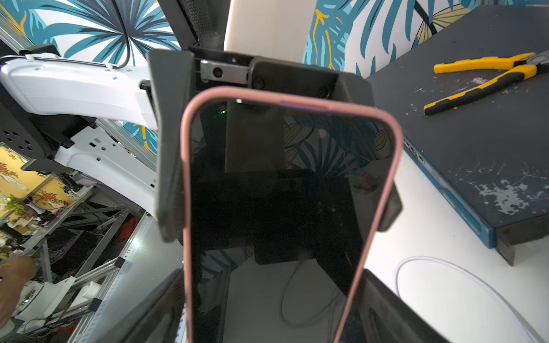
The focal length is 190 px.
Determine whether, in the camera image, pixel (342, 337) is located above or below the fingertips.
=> Below.
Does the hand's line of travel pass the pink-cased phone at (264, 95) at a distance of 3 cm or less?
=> No.
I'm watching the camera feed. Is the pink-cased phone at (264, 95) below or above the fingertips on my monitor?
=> Above.
